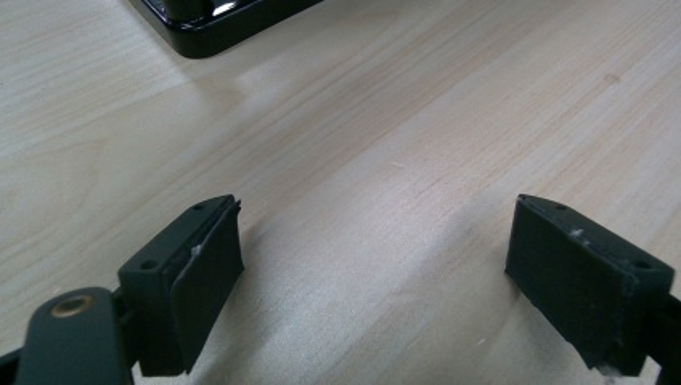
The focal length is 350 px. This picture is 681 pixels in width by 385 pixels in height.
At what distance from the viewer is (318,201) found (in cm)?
11.4

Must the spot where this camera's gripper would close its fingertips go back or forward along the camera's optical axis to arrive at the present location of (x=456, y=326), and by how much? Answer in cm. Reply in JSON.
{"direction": "back", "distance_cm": 1.7}

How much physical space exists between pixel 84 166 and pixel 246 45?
78 mm

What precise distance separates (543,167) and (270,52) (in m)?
0.12

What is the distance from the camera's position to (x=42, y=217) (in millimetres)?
110

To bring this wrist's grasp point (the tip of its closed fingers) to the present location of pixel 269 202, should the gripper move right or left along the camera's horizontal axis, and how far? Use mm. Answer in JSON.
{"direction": "left", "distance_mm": 33}

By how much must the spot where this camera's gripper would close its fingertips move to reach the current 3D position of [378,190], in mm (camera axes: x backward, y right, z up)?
(-2, 3, 8)

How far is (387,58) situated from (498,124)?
52 mm

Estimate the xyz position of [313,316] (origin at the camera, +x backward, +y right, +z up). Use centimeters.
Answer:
(-9.7, -0.8, -3.5)

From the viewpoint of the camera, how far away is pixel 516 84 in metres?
0.14

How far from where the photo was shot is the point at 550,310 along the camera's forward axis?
7.3 cm

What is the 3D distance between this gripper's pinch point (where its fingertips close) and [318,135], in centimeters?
3.5

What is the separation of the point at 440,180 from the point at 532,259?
0.149ft

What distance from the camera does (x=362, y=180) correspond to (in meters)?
0.12

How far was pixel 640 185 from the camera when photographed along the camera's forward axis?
0.12 metres

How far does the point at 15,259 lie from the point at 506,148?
0.16 metres

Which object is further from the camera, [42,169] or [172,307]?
[42,169]

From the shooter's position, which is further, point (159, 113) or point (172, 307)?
point (159, 113)

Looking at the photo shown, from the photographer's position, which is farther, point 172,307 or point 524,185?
point 524,185

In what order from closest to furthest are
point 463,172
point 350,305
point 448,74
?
point 350,305, point 463,172, point 448,74

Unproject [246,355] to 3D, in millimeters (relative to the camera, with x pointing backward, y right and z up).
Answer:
(-92, -25, -43)

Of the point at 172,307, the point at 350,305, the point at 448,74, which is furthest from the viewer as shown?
the point at 448,74

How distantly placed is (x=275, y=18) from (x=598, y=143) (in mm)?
138

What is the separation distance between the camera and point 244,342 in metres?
0.09

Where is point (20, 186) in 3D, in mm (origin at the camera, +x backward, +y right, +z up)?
(-115, -107, 2)

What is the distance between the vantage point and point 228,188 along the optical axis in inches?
4.54

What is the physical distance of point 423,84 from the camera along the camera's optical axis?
138 millimetres
